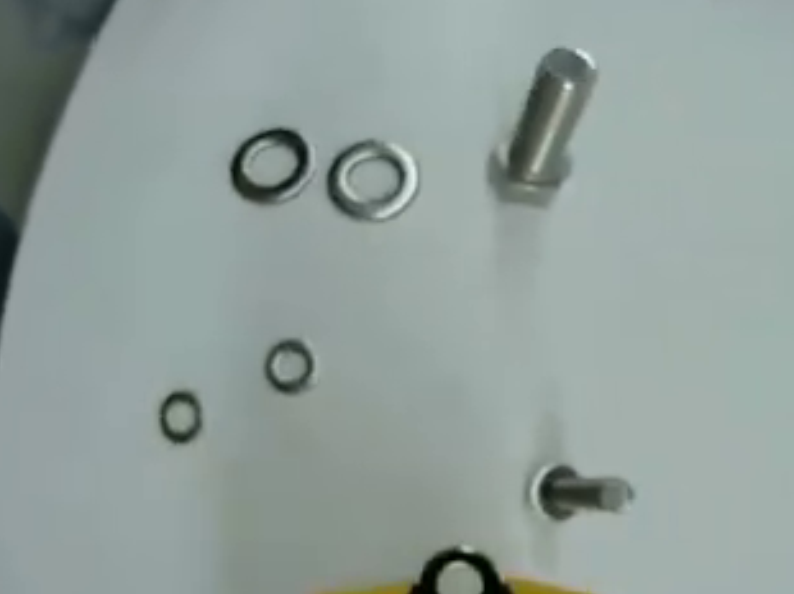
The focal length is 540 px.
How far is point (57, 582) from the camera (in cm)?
15.8
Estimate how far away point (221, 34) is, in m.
0.221
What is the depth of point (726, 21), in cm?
24.5
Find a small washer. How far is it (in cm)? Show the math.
Position in the image: (367, 208)
Edge pixels: (329, 181), (418, 181)
Size in pixels = 418 - 329 = 89 px
True size ~ 3.5 cm
Depth = focal length * true size / size in pixels = 540 * 3.5 / 89 = 21.2 cm
